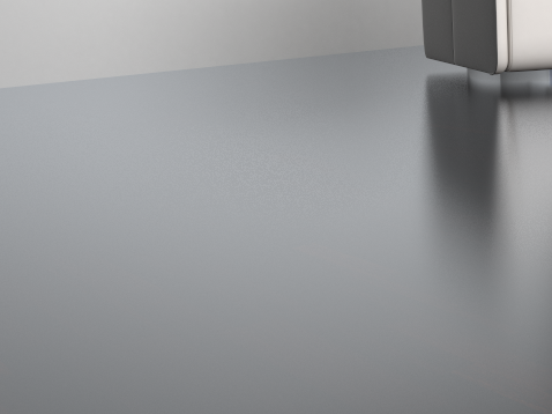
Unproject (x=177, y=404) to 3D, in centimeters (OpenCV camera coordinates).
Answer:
(-10, 19, 102)

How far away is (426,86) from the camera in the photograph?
141 inches

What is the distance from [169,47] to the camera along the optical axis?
4728mm

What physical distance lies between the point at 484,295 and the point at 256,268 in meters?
0.34

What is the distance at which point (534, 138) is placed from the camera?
7.84ft

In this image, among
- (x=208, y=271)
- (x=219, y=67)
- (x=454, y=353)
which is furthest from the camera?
(x=219, y=67)

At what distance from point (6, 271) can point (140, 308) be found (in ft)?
1.00

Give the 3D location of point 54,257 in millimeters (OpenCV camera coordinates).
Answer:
(-337, 74, 1579)

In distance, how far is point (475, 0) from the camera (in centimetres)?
345

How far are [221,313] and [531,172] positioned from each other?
94 centimetres

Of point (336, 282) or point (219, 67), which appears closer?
point (336, 282)

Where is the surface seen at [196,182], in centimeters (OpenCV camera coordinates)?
(-16, -5, 209)

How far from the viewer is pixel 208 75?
4410 mm

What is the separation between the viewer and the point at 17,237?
1716 millimetres

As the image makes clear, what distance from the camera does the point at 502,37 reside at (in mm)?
3309

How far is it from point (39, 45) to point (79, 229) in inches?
112

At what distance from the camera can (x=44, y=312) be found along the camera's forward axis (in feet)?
4.32

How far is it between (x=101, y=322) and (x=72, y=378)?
7.0 inches

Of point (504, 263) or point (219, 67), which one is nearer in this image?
point (504, 263)

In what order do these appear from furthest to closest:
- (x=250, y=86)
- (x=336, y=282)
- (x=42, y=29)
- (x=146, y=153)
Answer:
(x=42, y=29)
(x=250, y=86)
(x=146, y=153)
(x=336, y=282)

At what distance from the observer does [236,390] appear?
104 cm

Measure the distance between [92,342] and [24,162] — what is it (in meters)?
1.33

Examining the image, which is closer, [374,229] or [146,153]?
[374,229]
